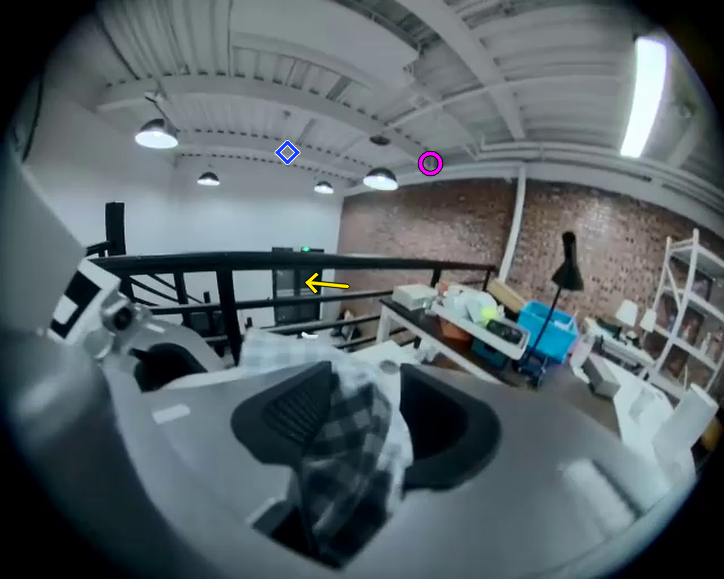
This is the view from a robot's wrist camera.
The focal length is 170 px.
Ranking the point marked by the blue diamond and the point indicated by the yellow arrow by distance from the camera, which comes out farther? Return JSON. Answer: {"estimate": "point indicated by the yellow arrow"}
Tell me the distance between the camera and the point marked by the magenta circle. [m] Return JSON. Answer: {"estimate_m": 2.97}
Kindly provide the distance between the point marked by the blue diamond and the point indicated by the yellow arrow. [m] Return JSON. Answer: {"estimate_m": 4.48}
